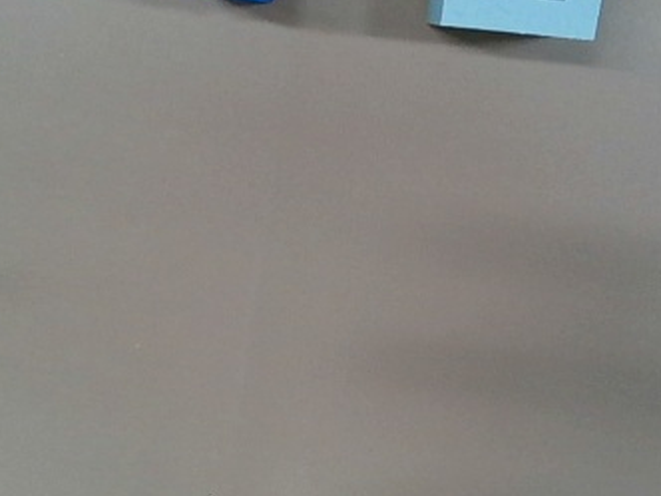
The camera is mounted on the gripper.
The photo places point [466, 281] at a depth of 57 cm.
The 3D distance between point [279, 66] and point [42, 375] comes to 30 cm.
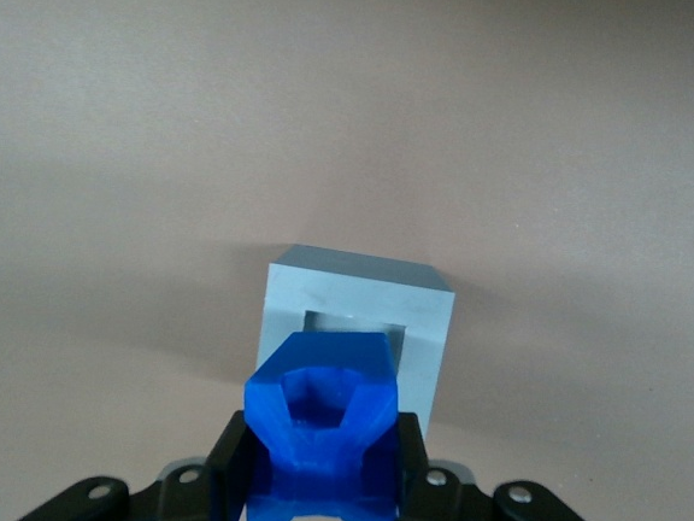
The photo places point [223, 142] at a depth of 29 cm.
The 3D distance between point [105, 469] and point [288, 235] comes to 21 cm.
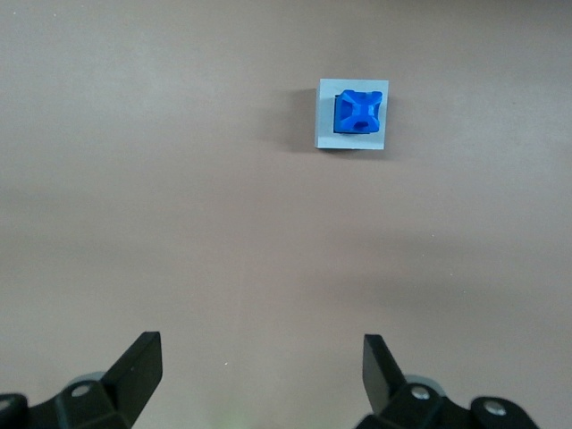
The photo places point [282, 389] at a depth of 63 cm.
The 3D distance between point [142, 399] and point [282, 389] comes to 57 cm.
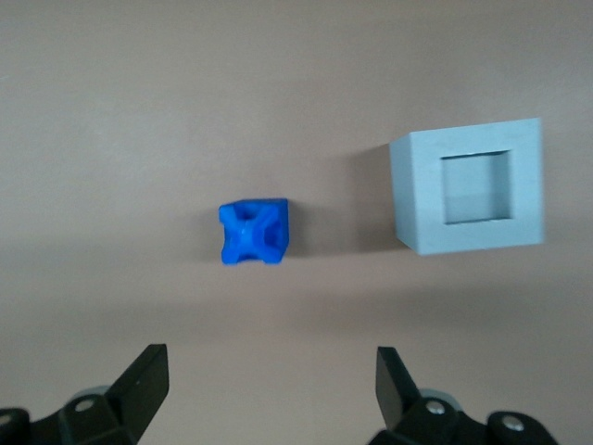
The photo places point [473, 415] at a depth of 36 cm.
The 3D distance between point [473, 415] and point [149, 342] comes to 34 cm.
